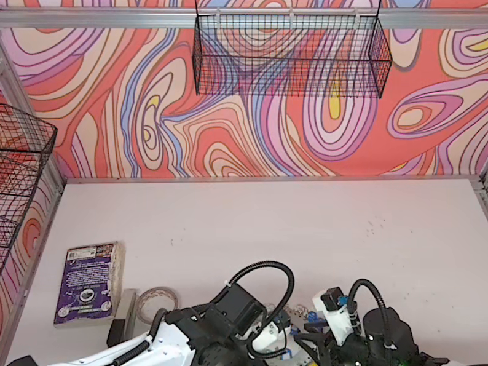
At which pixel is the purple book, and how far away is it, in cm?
(90, 291), 97.5 cm
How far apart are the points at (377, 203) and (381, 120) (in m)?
0.224
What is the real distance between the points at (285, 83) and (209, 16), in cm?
25.2
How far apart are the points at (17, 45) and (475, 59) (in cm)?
102.0
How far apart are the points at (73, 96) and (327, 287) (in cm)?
76.2
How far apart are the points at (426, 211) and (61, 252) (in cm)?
92.8
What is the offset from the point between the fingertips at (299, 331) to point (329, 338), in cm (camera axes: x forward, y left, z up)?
-8.8, -4.2, 0.8
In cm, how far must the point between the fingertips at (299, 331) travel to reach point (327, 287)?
12.8
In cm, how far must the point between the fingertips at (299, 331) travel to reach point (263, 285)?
18.2
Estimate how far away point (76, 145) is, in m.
1.182
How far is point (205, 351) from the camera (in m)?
0.601
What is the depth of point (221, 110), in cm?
111.8
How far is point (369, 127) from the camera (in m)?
1.171
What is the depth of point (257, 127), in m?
1.161
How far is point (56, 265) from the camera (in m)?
1.077
